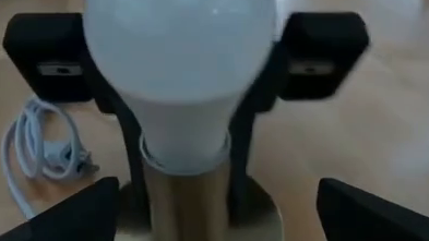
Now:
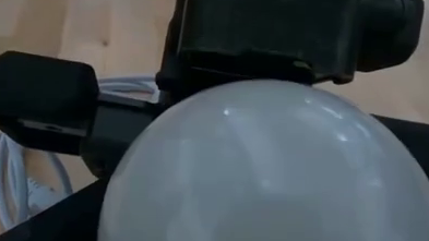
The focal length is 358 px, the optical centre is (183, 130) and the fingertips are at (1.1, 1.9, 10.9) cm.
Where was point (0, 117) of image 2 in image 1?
[23, 61]
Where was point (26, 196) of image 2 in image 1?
[42, 151]
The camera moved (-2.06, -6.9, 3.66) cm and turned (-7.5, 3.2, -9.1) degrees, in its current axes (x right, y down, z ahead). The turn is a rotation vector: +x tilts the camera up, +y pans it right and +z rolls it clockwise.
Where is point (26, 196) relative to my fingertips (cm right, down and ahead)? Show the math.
Match in image 1: (42, 151)
Lens distortion: small
Corrected for the turn = (42, 151) rotated by (7.5, -3.2, 9.1) degrees = (20, 79)
Shift in y = 79 - 196 = -117 px
Pixels from centre = 79 - 130 = -51 px
Depth = (focal length × move down - pixels from centre × move ahead) / shift = (358 × (-6.9) - (-51) × 3.66) / (-117) = (-2470.2 - (-186.66)) / (-117) = -2283.54 / (-117) = 19.5 cm
Right of the camera = (x - centre x) × depth / focal length = (26 - 183) × 19.5 / 358 = -8.6 cm
Down from the camera = (y - centre y) × depth / focal length = (196 - 130) × 19.5 / 358 = 3.6 cm
Offset = (right, down, depth) - fingertips = (-8.6, 3.6, 19.5) - (1.1, 1.9, 10.9) = (-9.7, 1.7, 8.6) cm
Is that point where the fingertips would close? no
